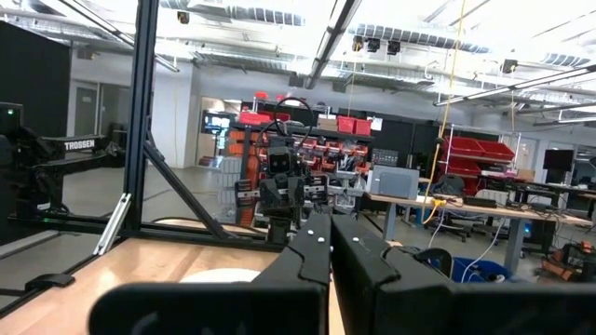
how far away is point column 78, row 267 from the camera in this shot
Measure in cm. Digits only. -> 54.8
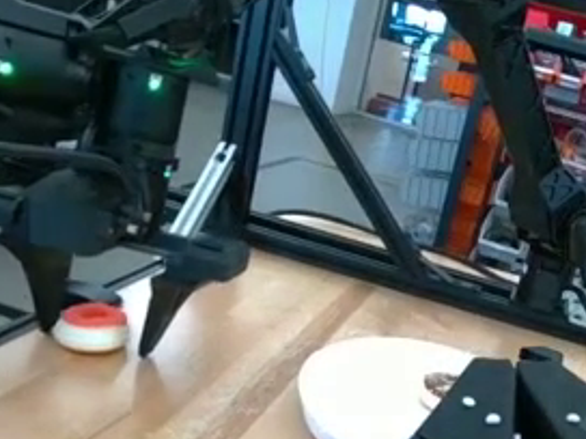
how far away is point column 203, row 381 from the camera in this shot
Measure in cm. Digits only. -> 51.2
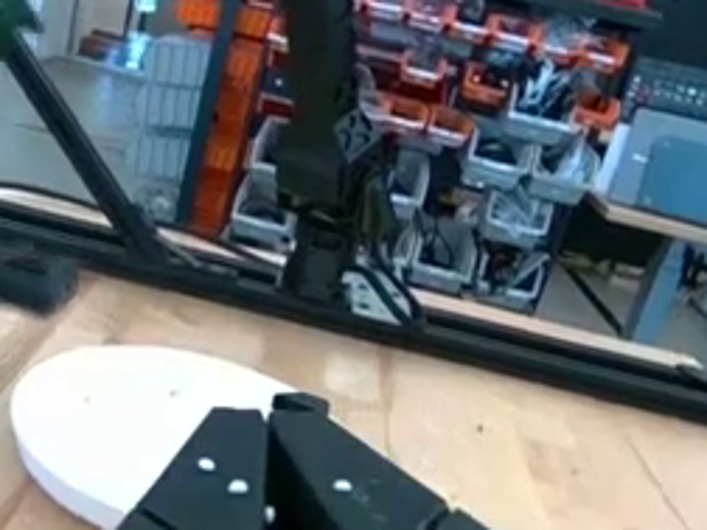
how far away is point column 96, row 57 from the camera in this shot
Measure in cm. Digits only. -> 420.6
